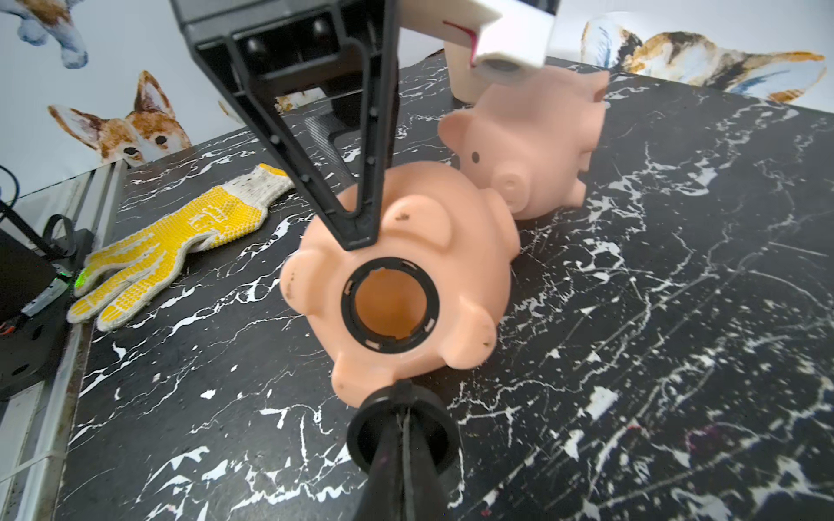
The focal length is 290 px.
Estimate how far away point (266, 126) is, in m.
0.089
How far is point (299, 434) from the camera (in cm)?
17.0
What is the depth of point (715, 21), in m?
0.365
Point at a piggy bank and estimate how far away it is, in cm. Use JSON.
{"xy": [525, 140], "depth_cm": 19.3}
